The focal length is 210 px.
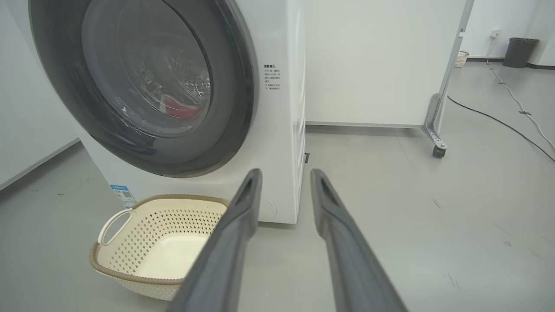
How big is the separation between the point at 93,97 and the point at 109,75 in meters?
0.06

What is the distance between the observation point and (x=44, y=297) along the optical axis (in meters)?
0.47

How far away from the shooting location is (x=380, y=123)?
982 mm

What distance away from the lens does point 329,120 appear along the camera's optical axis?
1.01 meters

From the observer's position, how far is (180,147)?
464 millimetres

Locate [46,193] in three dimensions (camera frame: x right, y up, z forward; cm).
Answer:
(-91.5, -15.1, 80.8)

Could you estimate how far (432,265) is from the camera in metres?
0.49

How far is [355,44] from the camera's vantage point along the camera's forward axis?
81.6 centimetres

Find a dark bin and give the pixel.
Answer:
[522,52]

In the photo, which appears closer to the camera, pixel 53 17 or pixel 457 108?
pixel 53 17

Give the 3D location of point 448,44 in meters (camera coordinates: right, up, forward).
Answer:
(0.638, 0.413, 0.763)

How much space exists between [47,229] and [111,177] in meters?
0.33

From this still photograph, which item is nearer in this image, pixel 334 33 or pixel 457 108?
pixel 334 33

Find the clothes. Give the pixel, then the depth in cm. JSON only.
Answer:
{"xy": [179, 110], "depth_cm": 51.8}

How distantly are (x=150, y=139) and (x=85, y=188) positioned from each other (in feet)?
1.97

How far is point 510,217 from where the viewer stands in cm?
57.4

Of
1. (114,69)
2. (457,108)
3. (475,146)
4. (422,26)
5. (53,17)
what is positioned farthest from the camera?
(457,108)

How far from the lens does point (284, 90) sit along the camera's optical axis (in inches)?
14.92

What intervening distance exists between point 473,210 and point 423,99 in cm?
49.2
